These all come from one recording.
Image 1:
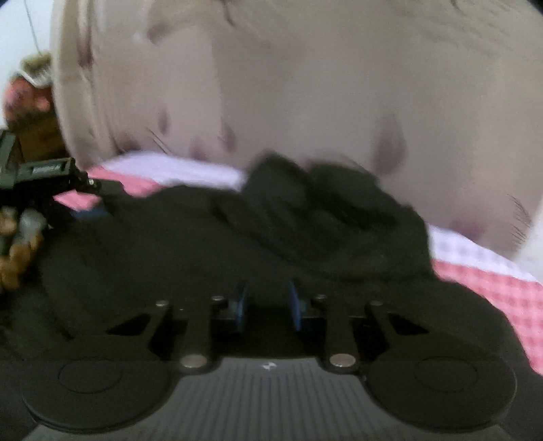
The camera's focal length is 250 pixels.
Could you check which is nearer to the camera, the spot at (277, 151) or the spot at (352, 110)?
The spot at (352, 110)
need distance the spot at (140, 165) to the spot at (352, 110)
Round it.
~47 centimeters
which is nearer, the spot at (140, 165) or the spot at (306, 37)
The spot at (306, 37)
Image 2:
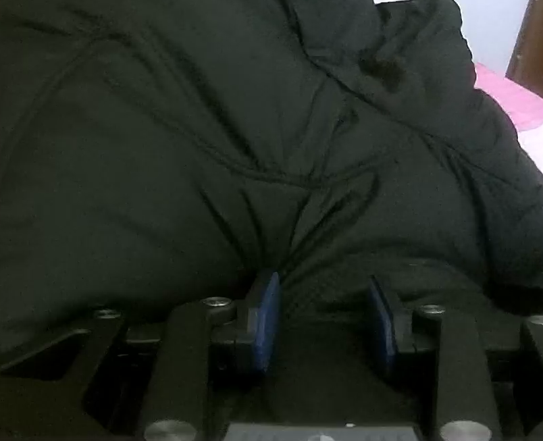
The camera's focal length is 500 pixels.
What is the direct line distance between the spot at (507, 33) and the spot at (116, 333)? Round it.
~96 centimeters
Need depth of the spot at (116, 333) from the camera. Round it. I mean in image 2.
~9 centimeters
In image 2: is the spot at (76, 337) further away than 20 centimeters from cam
No
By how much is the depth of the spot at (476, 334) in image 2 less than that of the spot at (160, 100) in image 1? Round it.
42 centimeters
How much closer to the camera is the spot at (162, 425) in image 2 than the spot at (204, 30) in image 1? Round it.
28 centimeters
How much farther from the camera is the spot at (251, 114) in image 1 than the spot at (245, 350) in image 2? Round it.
28 centimeters
